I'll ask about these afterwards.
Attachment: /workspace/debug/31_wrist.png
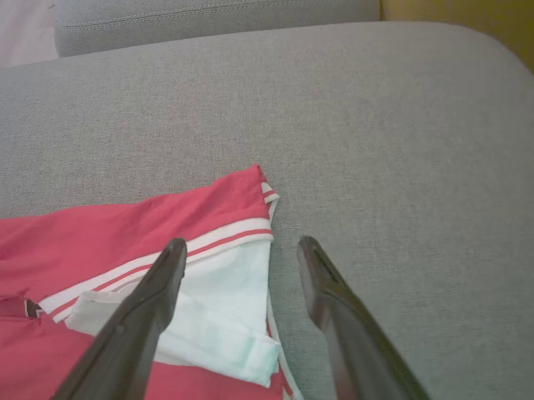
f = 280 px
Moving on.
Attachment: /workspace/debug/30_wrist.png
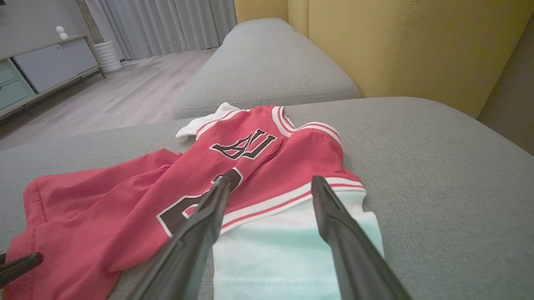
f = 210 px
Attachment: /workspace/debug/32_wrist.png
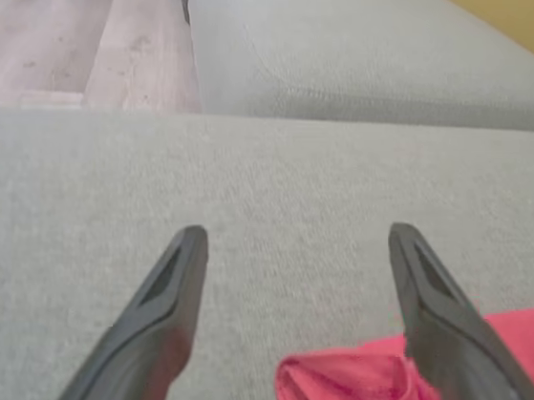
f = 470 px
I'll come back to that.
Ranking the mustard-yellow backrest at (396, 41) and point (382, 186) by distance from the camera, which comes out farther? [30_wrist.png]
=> The mustard-yellow backrest at (396, 41) is further.
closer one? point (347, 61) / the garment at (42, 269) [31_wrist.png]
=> Closer: the garment at (42, 269)
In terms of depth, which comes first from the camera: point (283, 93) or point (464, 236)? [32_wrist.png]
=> Point (464, 236) is closer to the camera.
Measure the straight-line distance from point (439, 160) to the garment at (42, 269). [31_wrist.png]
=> Best guess: 329mm.
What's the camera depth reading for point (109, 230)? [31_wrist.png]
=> 193mm.
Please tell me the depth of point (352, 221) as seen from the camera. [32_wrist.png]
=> It's roughly 265mm from the lens.
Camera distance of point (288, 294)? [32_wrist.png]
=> 216mm from the camera.
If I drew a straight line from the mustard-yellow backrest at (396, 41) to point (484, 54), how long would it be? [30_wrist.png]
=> Approximately 199mm.
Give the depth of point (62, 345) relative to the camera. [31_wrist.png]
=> About 169mm.
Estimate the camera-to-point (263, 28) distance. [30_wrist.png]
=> Close to 1575mm.
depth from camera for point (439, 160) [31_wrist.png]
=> 254mm, roughly.
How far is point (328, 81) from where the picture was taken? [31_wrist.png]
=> Roughly 295mm from the viewpoint.
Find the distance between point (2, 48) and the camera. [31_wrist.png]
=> Somewhere near 959mm.
